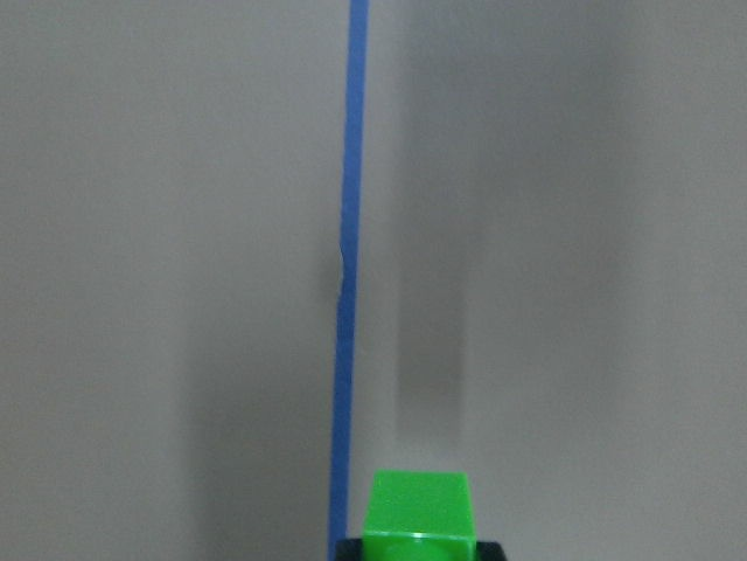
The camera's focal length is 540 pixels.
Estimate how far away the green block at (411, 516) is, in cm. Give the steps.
Physical size ~ 3.0 cm
Endpoints: (367, 516), (472, 516)
Size in pixels = 472 - 367 = 105 px
Distance from the camera = focal length * physical size / size in pixels = 540 * 3.0 / 105 = 15.4 cm
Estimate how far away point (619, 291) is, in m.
0.274
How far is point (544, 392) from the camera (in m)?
0.277
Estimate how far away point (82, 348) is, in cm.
30.0
